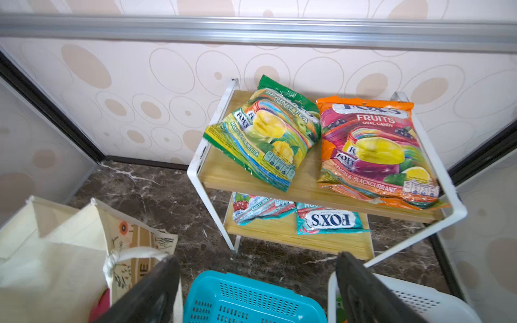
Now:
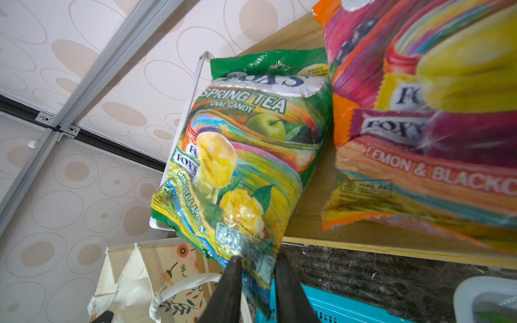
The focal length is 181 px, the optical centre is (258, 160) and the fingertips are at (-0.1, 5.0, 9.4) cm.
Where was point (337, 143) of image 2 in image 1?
[324, 159]
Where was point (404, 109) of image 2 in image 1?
[350, 153]
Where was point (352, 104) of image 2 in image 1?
[333, 145]
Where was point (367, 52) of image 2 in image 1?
[342, 130]
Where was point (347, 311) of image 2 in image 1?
[264, 292]
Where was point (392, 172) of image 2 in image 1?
[341, 175]
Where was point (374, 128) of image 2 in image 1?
[339, 157]
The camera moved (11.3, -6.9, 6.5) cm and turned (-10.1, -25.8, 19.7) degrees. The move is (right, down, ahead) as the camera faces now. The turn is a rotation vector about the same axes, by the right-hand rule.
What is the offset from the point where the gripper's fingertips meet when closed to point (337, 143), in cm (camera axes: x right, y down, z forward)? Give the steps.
Same point in image 1: (324, 159)
Lens distortion: small
Without the rotation = (324, 159) rotated by (10.1, 25.8, -19.7) degrees = (434, 72)
Parallax in x = 434 - 337 = 97 px
Pixels from centre = 434 - 258 = 176 px
Depth = (focal length × move right - pixels from centre × move ahead) / parallax = (181 × 11.3 - 176 × 6.5) / 97 = (2045.3 - 1144) / 97 = 901.3 / 97 = 9.3 cm
Right of the camera = (x - centre x) × depth / focal length = (337 - 258) × 9.3 / 181 = 4.1 cm
Down from the camera = (y - centre y) × depth / focal length = (143 - 160) × 9.3 / 181 = -0.9 cm
From the fingertips = (right, down, depth) - fingertips = (4.1, -0.9, 9.3) - (-0.1, 5.0, 9.4) = (4.2, -5.9, -0.1) cm
Between the fingers? no
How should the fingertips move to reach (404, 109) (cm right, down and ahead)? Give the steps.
Same point in image 1: (350, 153)
Lens distortion: small
Without the rotation = (350, 153) rotated by (10.1, 25.8, -19.7) degrees = (483, 43)
Parallax in x = 483 - 404 = 79 px
Pixels from centre = 483 - 258 = 225 px
Depth = (focal length × move right - pixels from centre × move ahead) / parallax = (181 × 11.3 - 225 × 6.5) / 79 = (2045.3 - 1462.5) / 79 = 582.8 / 79 = 7.4 cm
Right of the camera = (x - centre x) × depth / focal length = (404 - 258) × 7.4 / 181 = 6.0 cm
Down from the camera = (y - centre y) × depth / focal length = (109 - 160) × 7.4 / 181 = -2.1 cm
From the fingertips = (right, down, depth) - fingertips = (6.0, -2.1, 7.4) - (-0.1, 5.0, 9.4) = (6.1, -7.1, -2.0) cm
Between the fingers? no
